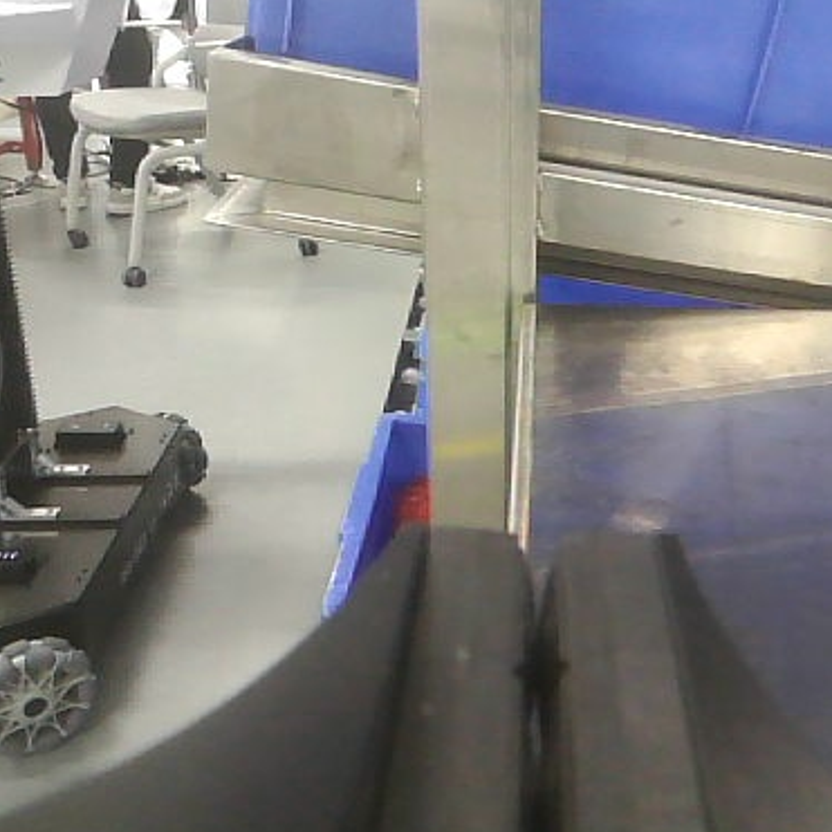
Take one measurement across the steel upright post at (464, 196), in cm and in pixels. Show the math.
Real size ≈ 6.3 cm
Endpoints: (422, 196), (537, 196)
Size in the image = 537 - 422 = 115 px
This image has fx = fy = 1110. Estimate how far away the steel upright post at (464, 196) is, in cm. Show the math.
Distance from the camera = focal length · real size / size in the image = 1110 · 6.3 / 115 = 60.8 cm
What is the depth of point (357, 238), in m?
0.669
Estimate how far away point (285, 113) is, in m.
0.646
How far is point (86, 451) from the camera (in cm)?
164.9
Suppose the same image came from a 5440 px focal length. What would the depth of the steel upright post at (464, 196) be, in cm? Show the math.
Distance from the camera = focal length · real size / size in the image = 5440 · 6.3 / 115 = 298.0 cm
